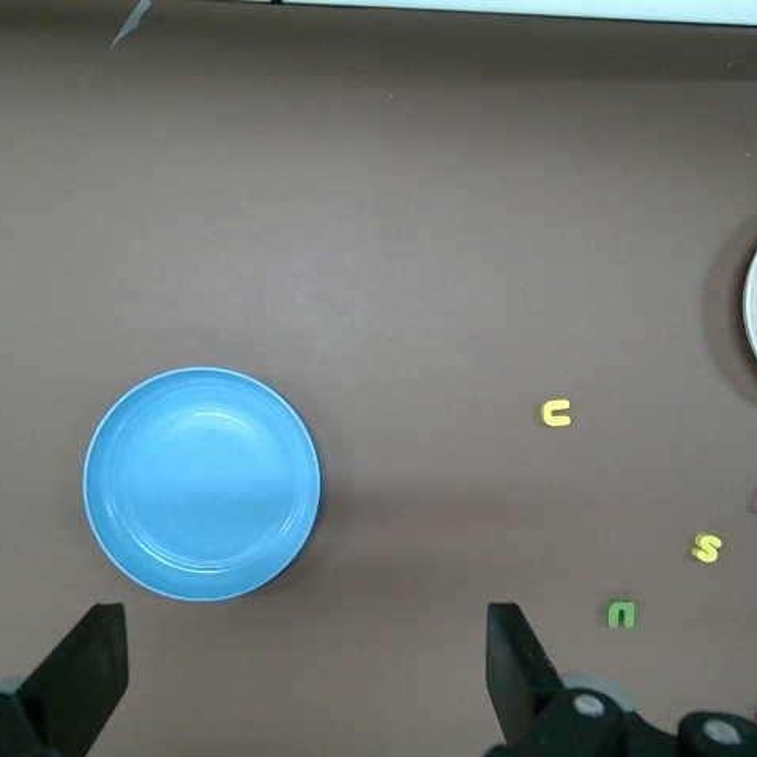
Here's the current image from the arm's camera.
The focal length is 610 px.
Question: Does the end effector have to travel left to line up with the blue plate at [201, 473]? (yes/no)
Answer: Yes

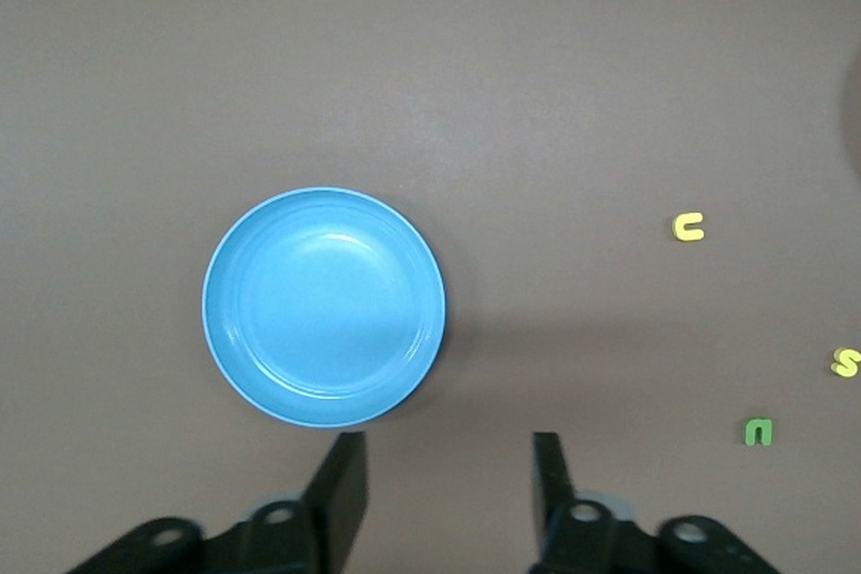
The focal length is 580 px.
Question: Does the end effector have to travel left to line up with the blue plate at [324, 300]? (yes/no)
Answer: Yes

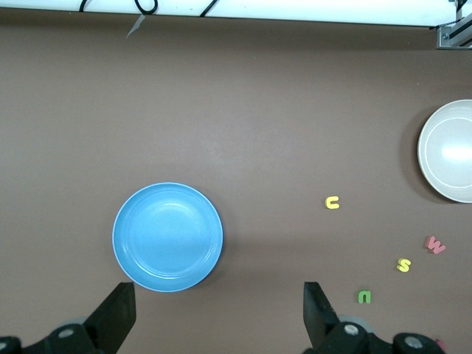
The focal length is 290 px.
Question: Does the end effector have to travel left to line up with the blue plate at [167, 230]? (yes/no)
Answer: Yes

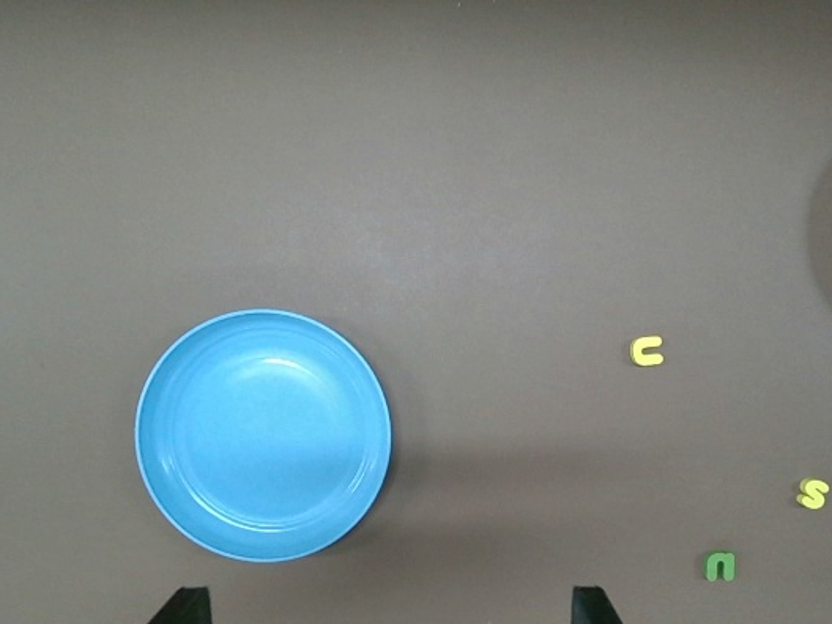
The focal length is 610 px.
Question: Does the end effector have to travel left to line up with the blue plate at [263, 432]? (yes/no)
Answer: Yes

